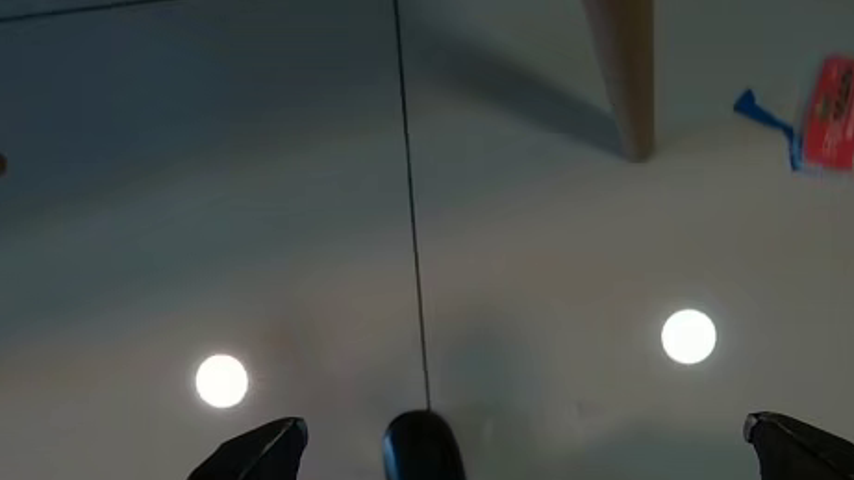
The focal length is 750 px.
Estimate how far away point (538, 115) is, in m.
0.678
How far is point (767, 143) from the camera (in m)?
0.656
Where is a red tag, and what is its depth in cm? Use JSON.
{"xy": [840, 108], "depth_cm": 64.9}
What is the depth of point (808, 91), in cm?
65.2
